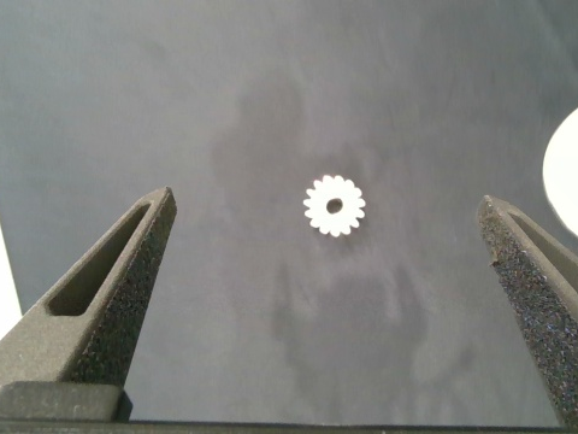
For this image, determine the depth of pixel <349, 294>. About 0.354 m.
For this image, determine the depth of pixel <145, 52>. About 0.413 m.
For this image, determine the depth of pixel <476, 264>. About 0.342 m.
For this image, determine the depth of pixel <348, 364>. About 0.347 m.
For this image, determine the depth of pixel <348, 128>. About 0.373 m.
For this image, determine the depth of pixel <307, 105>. About 0.381 m.
